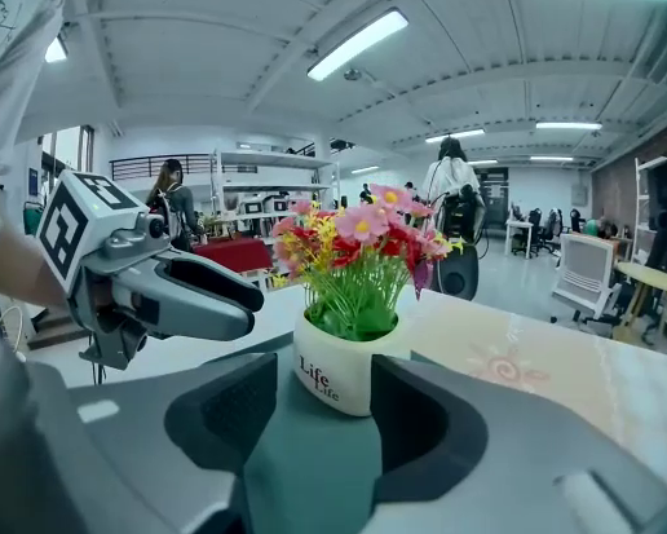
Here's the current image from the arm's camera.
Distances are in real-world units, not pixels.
What's the as-the-crow-flies distance from pixel (486, 344) to pixel (446, 343)?
61mm

Not the pixel distance, the real one: how far is pixel (451, 107) from pixel (154, 224)?
4093mm

So is pixel (294, 385) further from the camera than 90mm, would you say?
yes

From pixel (243, 93), how far is pixel (294, 385)?
3320mm

From this vantage point, how far off is pixel (486, 344)?
228mm

Where along the depth axis is pixel (451, 107), counting from the camera?
2389mm

